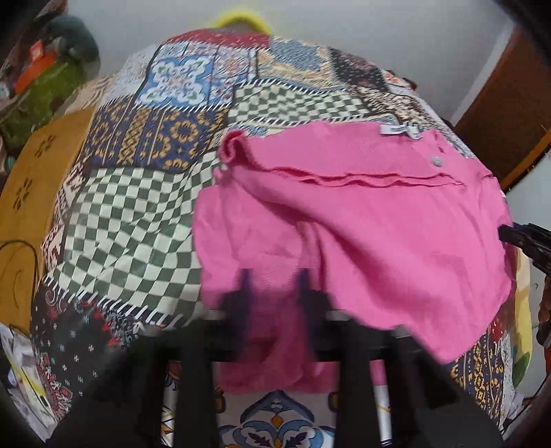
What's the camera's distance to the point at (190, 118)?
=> roughly 28 centimeters
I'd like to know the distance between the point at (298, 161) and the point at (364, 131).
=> roughly 9 centimeters
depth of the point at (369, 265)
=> roughly 12 centimeters
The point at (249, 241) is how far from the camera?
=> roughly 15 centimeters
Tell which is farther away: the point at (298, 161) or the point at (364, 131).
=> the point at (364, 131)
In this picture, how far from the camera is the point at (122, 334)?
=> roughly 11 centimeters
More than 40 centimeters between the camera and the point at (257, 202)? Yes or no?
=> no
